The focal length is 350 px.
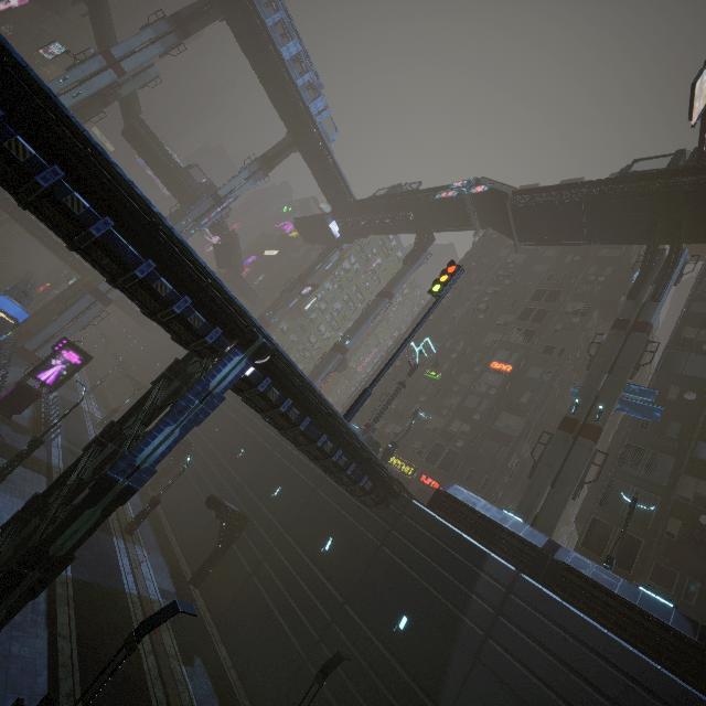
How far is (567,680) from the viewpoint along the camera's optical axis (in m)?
12.3

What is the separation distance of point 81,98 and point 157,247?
40050mm

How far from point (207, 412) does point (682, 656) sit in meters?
17.8

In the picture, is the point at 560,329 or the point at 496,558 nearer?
the point at 496,558

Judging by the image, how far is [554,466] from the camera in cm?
2108

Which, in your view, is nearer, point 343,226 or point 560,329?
point 560,329

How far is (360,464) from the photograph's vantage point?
17312mm

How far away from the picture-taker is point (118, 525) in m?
21.9

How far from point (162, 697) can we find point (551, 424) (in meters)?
32.5

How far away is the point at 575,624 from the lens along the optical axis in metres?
13.1

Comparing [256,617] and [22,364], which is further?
[22,364]

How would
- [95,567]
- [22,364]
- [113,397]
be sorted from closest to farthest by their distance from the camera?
1. [95,567]
2. [22,364]
3. [113,397]

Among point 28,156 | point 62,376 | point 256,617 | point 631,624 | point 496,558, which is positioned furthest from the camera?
point 62,376

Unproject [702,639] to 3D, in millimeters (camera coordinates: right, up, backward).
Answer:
(11838, -9706, -11969)

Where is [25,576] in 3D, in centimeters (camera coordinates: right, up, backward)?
(-879, -600, -948)

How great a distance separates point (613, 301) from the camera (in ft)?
115

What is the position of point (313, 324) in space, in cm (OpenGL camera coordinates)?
(-795, 571, -7162)

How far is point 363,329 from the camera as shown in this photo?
40406mm

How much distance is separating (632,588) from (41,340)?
50.3m

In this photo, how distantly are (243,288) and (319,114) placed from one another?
29.3 meters

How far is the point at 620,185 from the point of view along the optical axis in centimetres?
2581

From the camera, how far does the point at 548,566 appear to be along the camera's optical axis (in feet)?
49.3

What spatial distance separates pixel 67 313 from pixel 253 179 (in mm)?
27290
